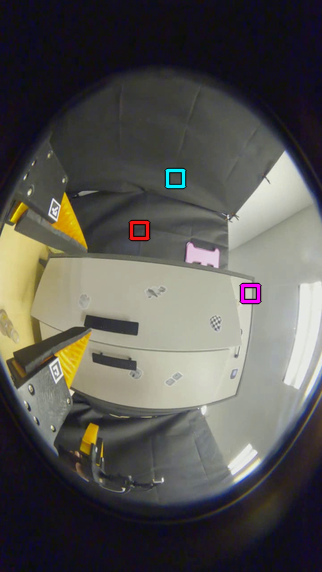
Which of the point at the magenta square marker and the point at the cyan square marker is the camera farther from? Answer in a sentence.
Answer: Between the point at the magenta square marker and the point at the cyan square marker, the more distant from the lens is the point at the cyan square marker.
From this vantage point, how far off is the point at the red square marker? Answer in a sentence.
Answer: The camera is separated from the point at the red square marker by 84.9 centimetres.
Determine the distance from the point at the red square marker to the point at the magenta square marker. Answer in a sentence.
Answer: The point at the red square marker and the point at the magenta square marker are 77.0 centimetres apart.
